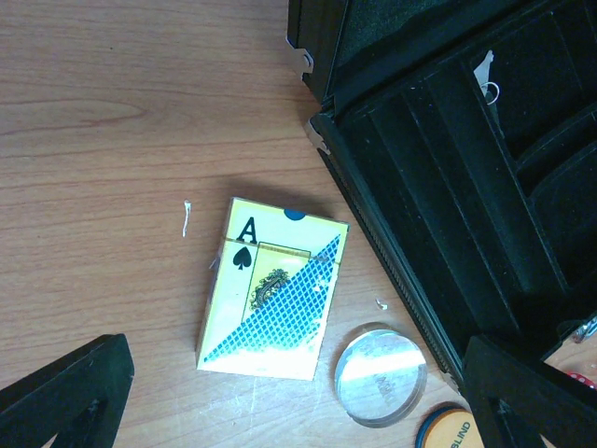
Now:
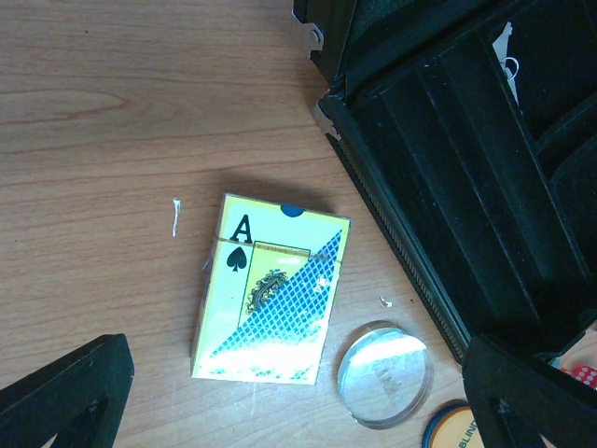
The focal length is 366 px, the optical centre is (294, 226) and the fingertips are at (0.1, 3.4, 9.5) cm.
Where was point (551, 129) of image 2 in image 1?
[530, 149]
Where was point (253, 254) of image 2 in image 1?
[257, 254]
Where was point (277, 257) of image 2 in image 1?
[280, 258]
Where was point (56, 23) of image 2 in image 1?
[84, 41]
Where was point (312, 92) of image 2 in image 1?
[314, 107]
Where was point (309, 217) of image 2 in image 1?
[310, 220]
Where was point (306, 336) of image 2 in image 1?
[305, 333]
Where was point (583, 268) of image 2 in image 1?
[561, 282]
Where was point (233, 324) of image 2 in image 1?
[237, 319]
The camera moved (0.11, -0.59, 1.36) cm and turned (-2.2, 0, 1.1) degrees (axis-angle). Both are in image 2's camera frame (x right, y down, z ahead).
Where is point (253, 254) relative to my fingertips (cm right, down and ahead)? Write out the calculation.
Match in image 1: (257, 254)
Lens distortion: small
With the camera's turn undone = (257, 254) rotated by (2.2, 0, -1.1) degrees = (257, 241)
Parallax in y = 241 - 254 = -13 px
Pixels from centre = 241 - 226 = 15 px
Depth = (focal length × move down - pixels from centre × move ahead) / parallax = (366 × (-0.59) - 15 × 1.36) / (-13) = (-215.94 - 20.4) / (-13) = -236.34 / (-13) = 18.2 cm
Right of the camera = (x - centre x) × depth / focal length = (253 - 294) × 18.2 / 366 = -2.0 cm
Down from the camera = (y - centre y) × depth / focal length = (254 - 226) × 18.2 / 366 = 1.4 cm
Offset = (right, down, depth) - fingertips = (-2.0, 1.4, 18.2) - (0.1, 3.4, 9.5) = (-2.1, -2.0, 8.7) cm
Between the fingers? no
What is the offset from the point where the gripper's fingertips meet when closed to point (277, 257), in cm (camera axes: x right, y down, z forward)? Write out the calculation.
Match in image 1: (280, 258)
Lens distortion: small
With the camera's turn undone = (280, 258) rotated by (2.2, 0, -1.1) degrees = (281, 244)
Parallax in y = 244 - 257 = -13 px
Pixels from centre = 244 - 226 = 18 px
Depth = (focal length × move down - pixels from centre × move ahead) / parallax = (366 × (-0.59) - 18 × 1.36) / (-13) = (-215.94 - 24.48) / (-13) = -240.42 / (-13) = 18.5 cm
Right of the camera = (x - centre x) × depth / focal length = (277 - 294) × 18.5 / 366 = -0.9 cm
Down from the camera = (y - centre y) × depth / focal length = (257 - 226) × 18.5 / 366 = 1.6 cm
Offset = (right, down, depth) - fingertips = (-0.9, 1.6, 18.5) - (0.1, 3.4, 9.5) = (-1.0, -1.8, 9.0) cm
Between the fingers? no
